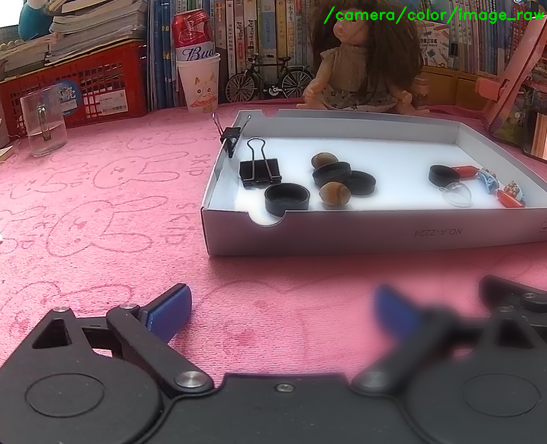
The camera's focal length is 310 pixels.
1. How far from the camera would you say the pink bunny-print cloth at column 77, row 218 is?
9.2 inches
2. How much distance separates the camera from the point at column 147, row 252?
7.9 inches
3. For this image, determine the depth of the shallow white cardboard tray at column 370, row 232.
7.3 inches
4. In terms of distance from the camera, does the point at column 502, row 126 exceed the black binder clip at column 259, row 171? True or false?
True
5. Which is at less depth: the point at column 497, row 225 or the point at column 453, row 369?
The point at column 453, row 369
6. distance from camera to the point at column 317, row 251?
7.6 inches
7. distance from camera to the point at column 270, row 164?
10.6 inches
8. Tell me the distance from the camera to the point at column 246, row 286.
6.9 inches
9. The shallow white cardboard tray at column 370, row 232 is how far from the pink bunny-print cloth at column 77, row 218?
9.3 inches
